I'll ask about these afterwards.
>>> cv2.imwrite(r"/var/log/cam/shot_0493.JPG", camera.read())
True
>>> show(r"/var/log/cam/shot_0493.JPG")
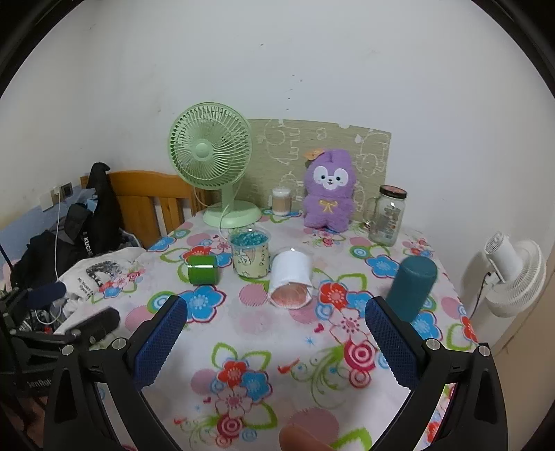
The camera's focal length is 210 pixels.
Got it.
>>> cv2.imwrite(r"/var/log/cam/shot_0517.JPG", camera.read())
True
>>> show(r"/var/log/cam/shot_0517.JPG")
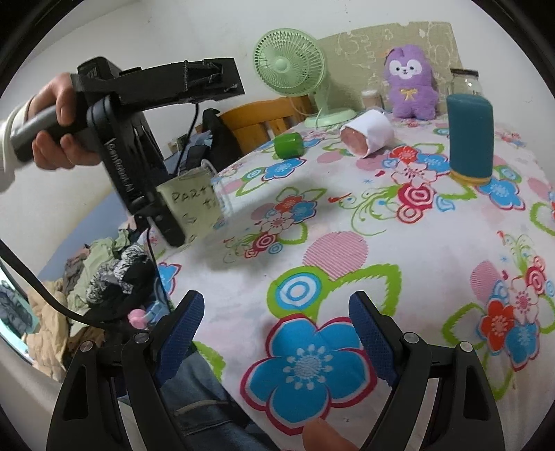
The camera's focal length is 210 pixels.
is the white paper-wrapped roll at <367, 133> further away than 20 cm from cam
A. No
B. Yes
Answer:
B
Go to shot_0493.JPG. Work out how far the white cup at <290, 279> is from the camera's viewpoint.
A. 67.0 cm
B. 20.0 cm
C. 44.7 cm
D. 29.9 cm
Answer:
D
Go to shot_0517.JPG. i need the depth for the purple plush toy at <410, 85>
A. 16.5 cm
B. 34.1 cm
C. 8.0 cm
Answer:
B
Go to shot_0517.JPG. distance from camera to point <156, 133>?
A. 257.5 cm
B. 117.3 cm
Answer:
B
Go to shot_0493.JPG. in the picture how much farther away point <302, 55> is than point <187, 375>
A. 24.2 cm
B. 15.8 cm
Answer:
A
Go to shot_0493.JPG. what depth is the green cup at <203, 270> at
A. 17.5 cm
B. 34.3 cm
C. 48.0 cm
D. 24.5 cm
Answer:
B
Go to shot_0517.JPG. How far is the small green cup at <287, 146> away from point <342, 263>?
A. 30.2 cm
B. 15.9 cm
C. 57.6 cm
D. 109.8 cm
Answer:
A
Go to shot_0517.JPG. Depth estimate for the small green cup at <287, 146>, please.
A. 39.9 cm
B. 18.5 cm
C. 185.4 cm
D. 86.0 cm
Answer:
A
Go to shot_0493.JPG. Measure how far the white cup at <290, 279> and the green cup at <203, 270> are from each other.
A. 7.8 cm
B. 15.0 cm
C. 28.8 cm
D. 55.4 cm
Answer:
B
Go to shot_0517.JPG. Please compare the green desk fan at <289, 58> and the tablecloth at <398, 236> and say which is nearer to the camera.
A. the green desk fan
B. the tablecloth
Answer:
B
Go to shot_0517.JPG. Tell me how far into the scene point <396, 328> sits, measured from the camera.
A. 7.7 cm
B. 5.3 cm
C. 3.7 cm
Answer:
A
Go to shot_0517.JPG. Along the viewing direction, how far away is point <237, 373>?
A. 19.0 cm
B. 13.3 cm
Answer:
B
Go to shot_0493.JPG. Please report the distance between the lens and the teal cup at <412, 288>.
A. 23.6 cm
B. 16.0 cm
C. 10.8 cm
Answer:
A
